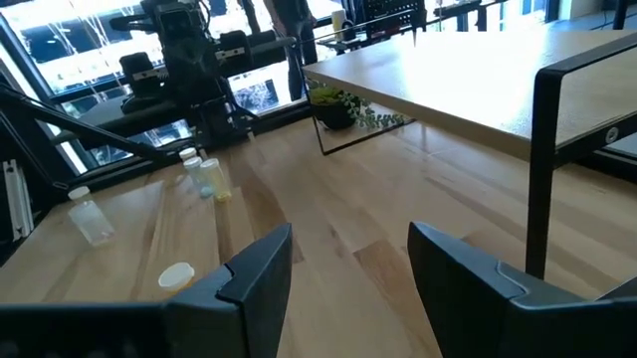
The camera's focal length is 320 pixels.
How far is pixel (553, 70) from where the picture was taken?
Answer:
0.126 metres
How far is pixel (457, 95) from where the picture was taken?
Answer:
0.220 metres
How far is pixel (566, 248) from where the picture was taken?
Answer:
0.268 metres
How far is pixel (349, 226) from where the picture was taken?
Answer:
0.363 metres
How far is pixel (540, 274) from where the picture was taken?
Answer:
0.166 metres
